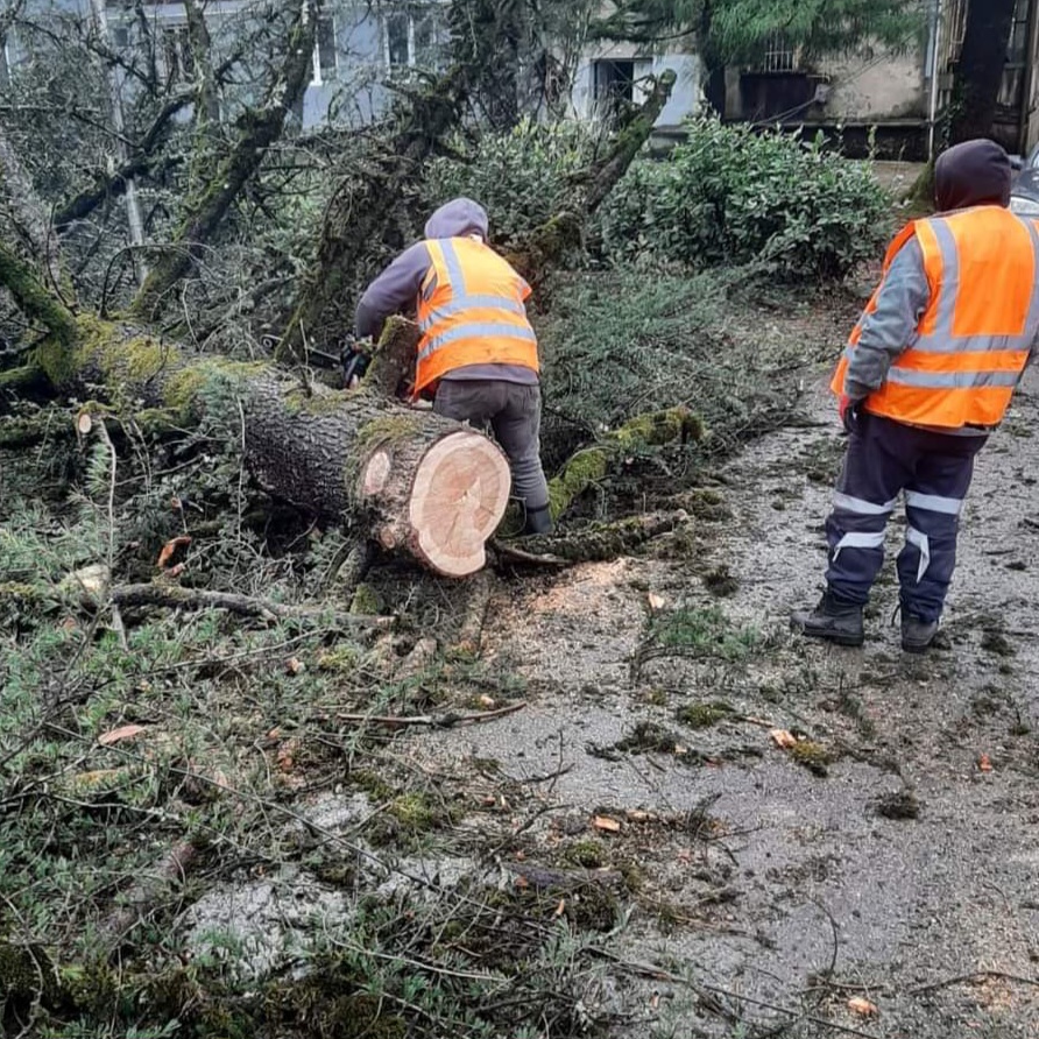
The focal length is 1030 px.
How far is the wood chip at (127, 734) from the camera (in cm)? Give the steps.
Opposite edges: (97, 742), (150, 725)
True span ~ 14.4 cm
Span in pixels = sqrt((150 - 97)**2 + (742 - 725)**2) = 56 px
Depth = focal length * true span / span in pixels = 1030 * 14.4 / 56 = 264.9 cm
